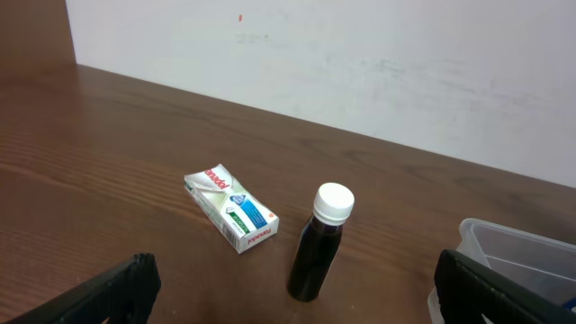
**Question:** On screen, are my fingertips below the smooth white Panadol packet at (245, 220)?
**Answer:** Yes.

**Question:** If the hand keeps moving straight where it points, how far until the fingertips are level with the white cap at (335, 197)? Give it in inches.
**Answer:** 4.6 in.

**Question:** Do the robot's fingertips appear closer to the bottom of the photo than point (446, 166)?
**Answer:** Yes.

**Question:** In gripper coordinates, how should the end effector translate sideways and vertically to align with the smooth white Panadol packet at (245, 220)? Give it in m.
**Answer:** 0.045 m to the left, then 0.110 m down.

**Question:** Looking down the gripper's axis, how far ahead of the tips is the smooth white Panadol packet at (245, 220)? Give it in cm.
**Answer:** 16.8 cm.

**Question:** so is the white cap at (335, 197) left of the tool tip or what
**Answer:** No.

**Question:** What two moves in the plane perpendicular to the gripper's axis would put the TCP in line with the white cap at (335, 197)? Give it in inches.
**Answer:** 1.4 in to the right, then 1.9 in down.

